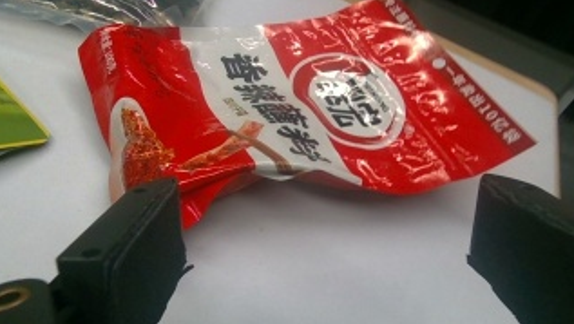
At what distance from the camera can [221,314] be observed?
150mm

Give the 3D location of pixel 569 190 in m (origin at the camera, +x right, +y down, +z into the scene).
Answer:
(1.117, 0.114, 1.528)

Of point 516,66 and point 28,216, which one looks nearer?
point 28,216

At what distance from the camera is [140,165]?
158 millimetres

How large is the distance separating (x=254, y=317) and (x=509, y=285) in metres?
0.100

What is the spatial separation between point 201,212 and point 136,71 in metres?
0.078

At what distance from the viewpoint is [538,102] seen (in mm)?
386

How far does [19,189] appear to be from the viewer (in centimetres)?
16.6

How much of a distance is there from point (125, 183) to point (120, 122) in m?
0.031

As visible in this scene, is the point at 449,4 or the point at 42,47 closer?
the point at 42,47

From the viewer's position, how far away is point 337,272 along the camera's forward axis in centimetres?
17.9

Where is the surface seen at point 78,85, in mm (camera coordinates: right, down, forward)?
(-117, -43, 223)

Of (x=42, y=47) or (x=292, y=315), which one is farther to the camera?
(x=42, y=47)

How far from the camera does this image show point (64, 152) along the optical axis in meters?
0.186

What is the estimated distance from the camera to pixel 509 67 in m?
1.622

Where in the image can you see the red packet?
(299,105)

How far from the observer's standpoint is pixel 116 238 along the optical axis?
0.220 feet

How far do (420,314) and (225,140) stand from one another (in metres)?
0.117
